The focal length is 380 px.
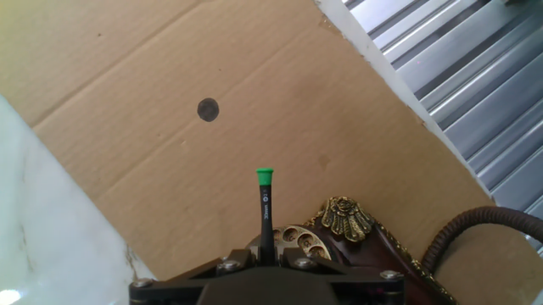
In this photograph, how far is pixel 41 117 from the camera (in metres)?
0.35

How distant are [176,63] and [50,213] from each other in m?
0.18

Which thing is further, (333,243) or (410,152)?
(410,152)

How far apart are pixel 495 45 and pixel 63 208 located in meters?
0.47

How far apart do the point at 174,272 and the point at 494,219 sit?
0.920 ft

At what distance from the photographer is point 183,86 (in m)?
0.37

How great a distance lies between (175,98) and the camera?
36.9 centimetres

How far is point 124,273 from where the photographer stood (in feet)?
1.15

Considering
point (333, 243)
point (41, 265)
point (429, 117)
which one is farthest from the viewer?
point (429, 117)

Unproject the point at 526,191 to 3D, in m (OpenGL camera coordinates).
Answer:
(0.265, -0.045, -0.404)

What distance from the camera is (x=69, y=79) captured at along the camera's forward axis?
1.182ft

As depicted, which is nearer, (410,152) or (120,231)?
(120,231)

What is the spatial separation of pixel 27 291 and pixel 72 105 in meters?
0.17

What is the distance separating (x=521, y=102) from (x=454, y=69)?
3.24 inches

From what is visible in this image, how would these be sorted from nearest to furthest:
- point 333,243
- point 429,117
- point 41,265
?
point 333,243 < point 41,265 < point 429,117

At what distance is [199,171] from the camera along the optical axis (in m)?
0.36

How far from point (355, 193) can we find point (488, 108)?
176mm

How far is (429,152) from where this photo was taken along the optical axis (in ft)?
1.28

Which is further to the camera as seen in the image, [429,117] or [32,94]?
[429,117]

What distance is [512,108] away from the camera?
1.362 feet

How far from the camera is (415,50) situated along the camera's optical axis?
412 millimetres

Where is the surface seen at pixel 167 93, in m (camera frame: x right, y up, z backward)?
(-0.102, 0.053, -0.368)

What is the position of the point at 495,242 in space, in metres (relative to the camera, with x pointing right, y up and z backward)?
(0.222, -0.094, -0.386)
